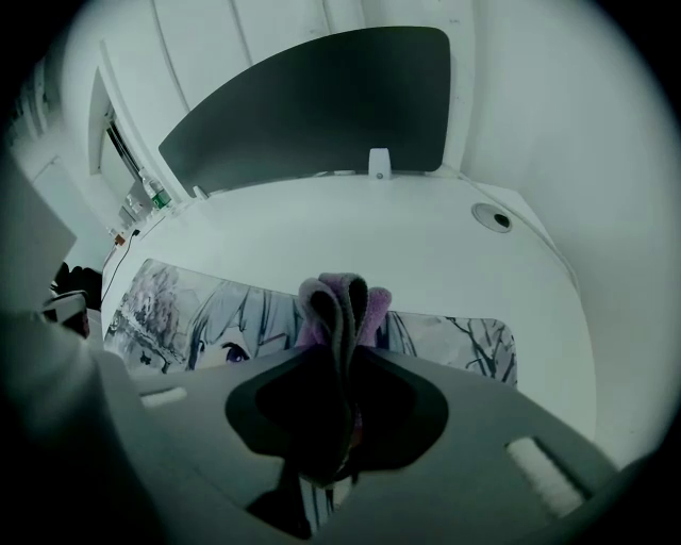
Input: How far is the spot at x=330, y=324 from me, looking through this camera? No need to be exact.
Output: It's 9 cm away.
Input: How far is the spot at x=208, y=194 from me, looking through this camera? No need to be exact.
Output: It's 44 cm away.
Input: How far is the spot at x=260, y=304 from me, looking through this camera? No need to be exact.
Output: It's 16 cm away.
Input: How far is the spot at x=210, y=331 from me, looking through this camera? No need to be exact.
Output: It's 15 cm away.
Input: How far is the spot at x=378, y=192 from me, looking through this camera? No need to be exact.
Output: It's 25 cm away.
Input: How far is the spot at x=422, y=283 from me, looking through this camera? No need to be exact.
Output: It's 15 cm away.
